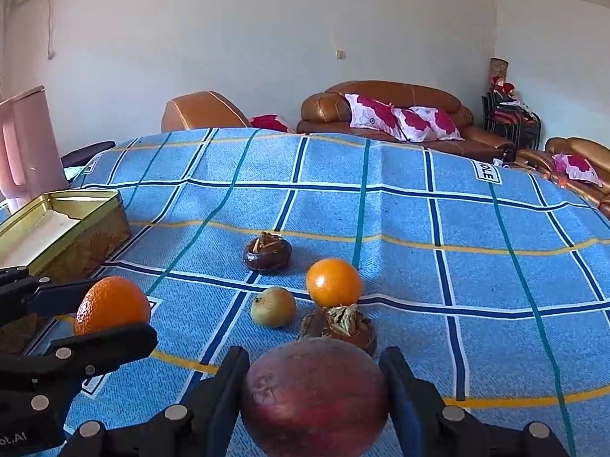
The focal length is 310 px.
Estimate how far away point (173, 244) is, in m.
0.278
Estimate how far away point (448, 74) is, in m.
2.792
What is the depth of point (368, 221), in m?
0.297
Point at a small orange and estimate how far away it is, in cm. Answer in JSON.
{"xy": [115, 300], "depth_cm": 12.3}
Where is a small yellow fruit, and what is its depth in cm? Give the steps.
Position in the image: (273, 307)
Edge pixels: (250, 307), (296, 307)
Size in pixels = 296 - 250 = 46 px
Actual size: about 2.9 cm
Depth = focal length * actual size / size in pixels = 310 * 2.9 / 46 = 19.5 cm
